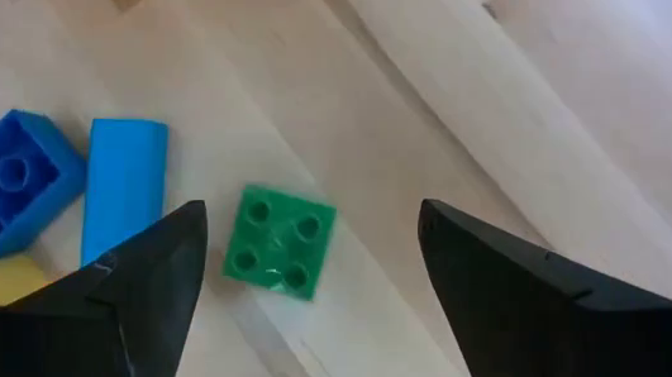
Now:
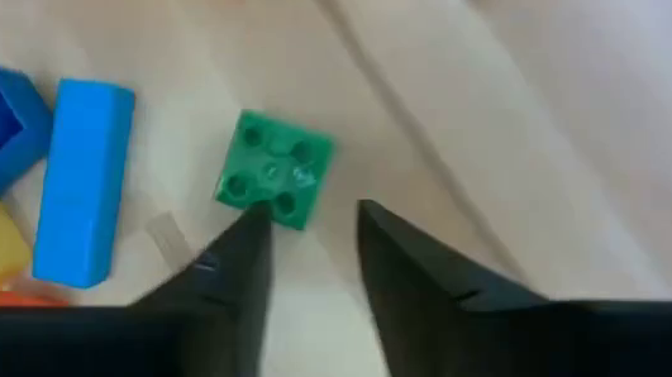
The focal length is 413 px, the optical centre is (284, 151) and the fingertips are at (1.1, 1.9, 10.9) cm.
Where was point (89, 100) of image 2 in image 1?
[125, 138]
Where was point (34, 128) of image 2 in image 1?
[70, 173]
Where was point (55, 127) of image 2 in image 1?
[90, 169]
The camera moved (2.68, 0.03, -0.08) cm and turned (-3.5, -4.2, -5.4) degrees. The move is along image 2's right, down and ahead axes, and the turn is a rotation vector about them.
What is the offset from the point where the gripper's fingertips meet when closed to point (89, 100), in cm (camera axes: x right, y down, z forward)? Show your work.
Match in image 1: (125, 138)
Lens distortion: small
Corrected for the turn = (125, 138) rotated by (3.5, 4.2, 5.4) degrees = (161, 100)
Parallax in x = 161 - 89 = 72 px
Pixels from centre = 161 - 284 = -123 px
Depth = (focal length · move right - pixels from centre · move ahead) / parallax = (413 · 2.68 - (-123) · (-0.08)) / 72 = (1106.84 - 9.84) / 72 = 1097 / 72 = 15.2 cm
Right of the camera = (x - centre x) · depth / focal length = (89 - 284) · 15.2 / 413 = -7.2 cm
Down from the camera = (y - centre y) · depth / focal length = (100 - 151) · 15.2 / 413 = -1.9 cm
Offset = (right, down, depth) - fingertips = (-7.2, -1.9, 15.2) - (1.1, 1.9, 10.9) = (-8.3, -3.8, 4.3) cm
Between the fingers? no
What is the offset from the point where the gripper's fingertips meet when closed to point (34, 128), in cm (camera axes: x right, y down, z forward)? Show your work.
Match in image 1: (70, 173)
Lens distortion: small
Corrected for the turn = (70, 173) rotated by (3.5, 4.2, 5.4) degrees = (107, 129)
Parallax in x = 107 - 34 = 73 px
Pixels from centre = 107 - 284 = -177 px
Depth = (focal length · move right - pixels from centre · move ahead) / parallax = (413 · 2.68 - (-177) · (-0.08)) / 73 = (1106.84 - 14.16) / 73 = 1092.68 / 73 = 15.0 cm
Right of the camera = (x - centre x) · depth / focal length = (34 - 284) · 15.0 / 413 = -9.1 cm
Down from the camera = (y - centre y) · depth / focal length = (128 - 151) · 15.0 / 413 = -0.8 cm
Offset = (right, down, depth) - fingertips = (-9.1, -0.8, 15.0) - (1.1, 1.9, 10.9) = (-10.2, -2.7, 4.1) cm
Between the fingers? no
